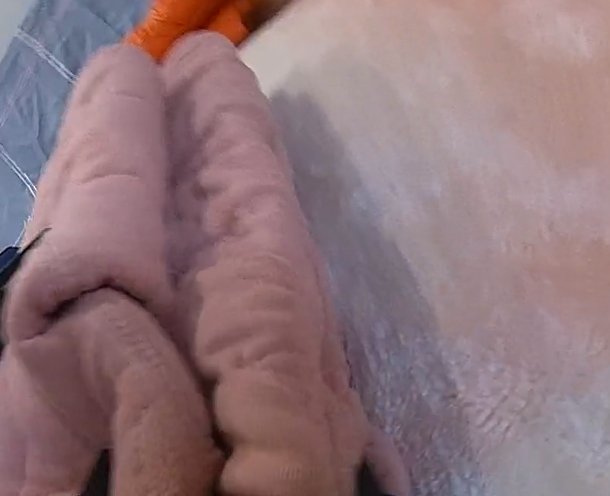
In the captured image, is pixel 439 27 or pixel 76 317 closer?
pixel 76 317

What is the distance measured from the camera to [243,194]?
0.432 feet

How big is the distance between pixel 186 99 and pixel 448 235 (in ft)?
0.361

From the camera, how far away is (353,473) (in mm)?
93

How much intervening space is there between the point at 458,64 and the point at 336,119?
6.4cm

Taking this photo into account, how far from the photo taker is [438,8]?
0.174 meters

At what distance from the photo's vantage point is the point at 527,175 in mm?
118

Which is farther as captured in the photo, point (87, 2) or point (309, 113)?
point (87, 2)

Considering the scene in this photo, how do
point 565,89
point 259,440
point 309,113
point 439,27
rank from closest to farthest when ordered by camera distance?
point 259,440
point 565,89
point 439,27
point 309,113

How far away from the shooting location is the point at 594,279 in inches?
3.77

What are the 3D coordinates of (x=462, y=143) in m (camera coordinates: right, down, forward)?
(0.050, -0.034, 0.141)

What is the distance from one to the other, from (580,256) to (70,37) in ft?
4.007

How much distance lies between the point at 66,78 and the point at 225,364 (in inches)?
46.71

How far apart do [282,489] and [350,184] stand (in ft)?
0.404

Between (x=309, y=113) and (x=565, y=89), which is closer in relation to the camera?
(x=565, y=89)

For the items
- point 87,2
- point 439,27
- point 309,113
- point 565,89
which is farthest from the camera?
point 87,2

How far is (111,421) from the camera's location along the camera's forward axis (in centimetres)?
9.2

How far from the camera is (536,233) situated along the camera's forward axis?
0.366ft

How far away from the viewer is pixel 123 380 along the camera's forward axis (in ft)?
0.289

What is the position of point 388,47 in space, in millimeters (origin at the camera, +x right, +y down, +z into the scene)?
(38, -89, 192)

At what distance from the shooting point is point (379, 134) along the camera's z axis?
0.571 feet

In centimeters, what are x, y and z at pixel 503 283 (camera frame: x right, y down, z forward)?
(5.2, 0.7, 11.5)

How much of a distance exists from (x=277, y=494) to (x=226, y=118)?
0.127 metres
